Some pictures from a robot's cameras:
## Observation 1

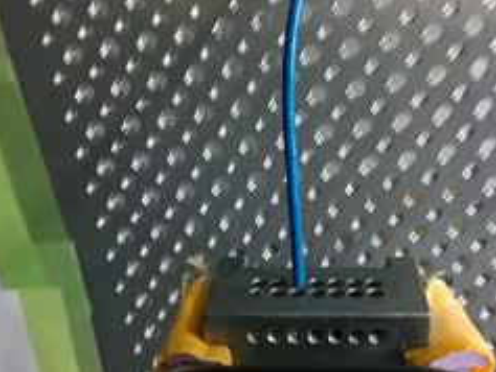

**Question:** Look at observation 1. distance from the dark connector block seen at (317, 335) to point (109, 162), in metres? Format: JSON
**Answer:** {"estimate_m": 0.253}

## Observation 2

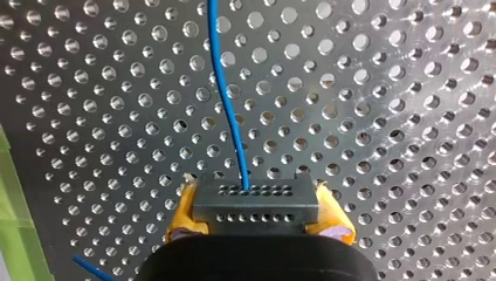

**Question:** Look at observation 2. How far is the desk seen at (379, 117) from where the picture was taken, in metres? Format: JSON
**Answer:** {"estimate_m": 0.223}

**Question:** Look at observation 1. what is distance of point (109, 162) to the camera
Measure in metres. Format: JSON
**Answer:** {"estimate_m": 0.348}

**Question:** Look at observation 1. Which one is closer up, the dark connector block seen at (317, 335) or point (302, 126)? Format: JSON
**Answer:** {"estimate": "dark connector block seen at (317, 335)"}

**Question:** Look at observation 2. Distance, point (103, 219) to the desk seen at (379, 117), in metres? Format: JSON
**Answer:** {"estimate_m": 0.217}

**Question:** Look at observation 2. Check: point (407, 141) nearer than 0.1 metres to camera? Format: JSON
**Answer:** {"estimate": false}

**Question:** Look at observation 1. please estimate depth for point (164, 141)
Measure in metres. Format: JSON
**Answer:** {"estimate_m": 0.338}

